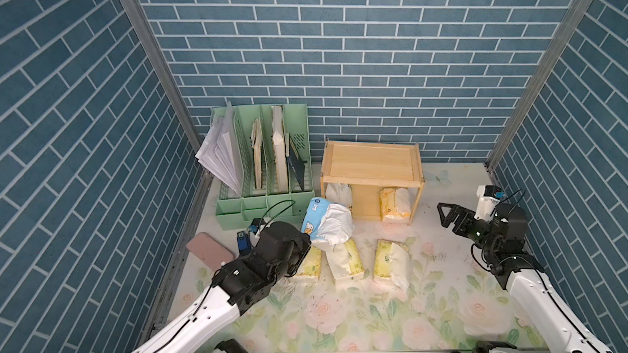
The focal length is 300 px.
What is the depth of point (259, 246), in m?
0.557
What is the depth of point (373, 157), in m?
0.960
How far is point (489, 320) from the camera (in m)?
0.845
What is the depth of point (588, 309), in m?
0.795
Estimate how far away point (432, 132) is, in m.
1.161
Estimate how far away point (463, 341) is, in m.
0.815
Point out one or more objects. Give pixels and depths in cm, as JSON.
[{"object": "white paper sheet stack", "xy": [221, 151], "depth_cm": 90.3}, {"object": "dark blue thin book", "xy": [297, 166], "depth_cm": 104.4}, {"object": "thin brown-edged book", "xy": [257, 131], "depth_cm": 103.1}]
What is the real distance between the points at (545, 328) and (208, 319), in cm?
52.2
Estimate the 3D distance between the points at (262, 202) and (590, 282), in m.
0.978
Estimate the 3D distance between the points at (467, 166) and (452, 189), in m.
0.156
